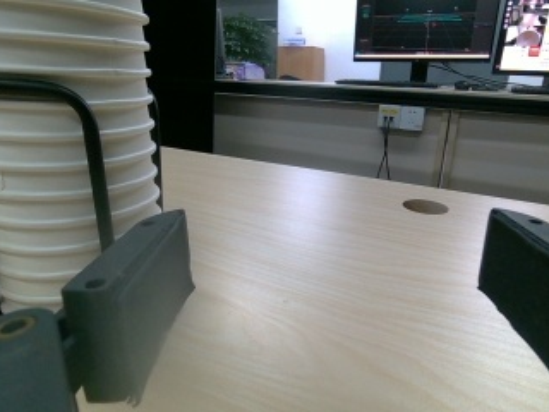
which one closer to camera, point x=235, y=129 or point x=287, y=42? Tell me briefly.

I'd say point x=235, y=129.

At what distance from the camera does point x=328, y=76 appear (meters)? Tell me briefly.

Depth: 4.7 m.

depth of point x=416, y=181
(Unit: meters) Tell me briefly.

It's roughly 1.4 m from the lens.

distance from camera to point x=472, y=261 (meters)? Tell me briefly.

It's roughly 0.3 m from the lens.

